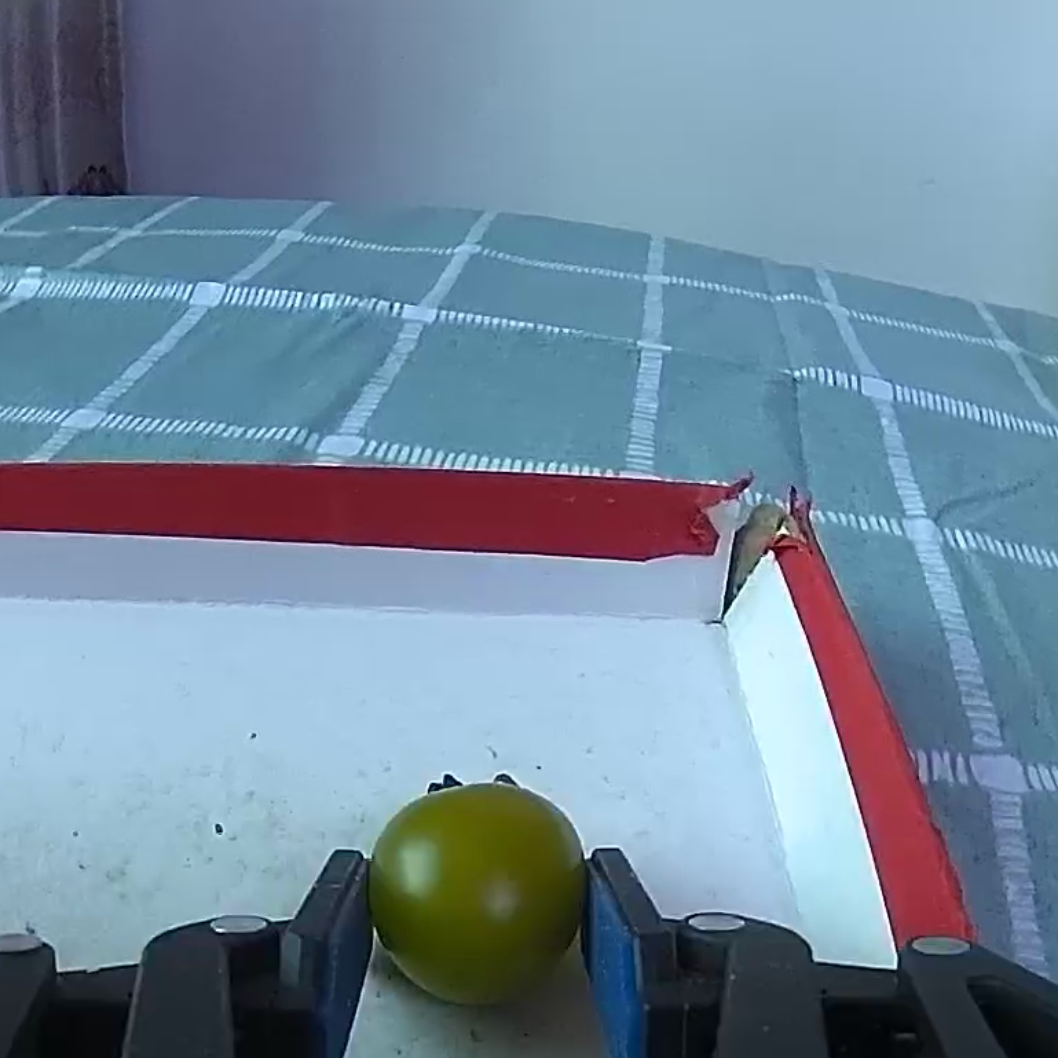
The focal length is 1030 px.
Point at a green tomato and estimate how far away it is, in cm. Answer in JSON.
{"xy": [482, 866], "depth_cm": 13.2}
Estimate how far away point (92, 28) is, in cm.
109.0
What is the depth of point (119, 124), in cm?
118.2
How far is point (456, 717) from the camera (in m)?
0.216
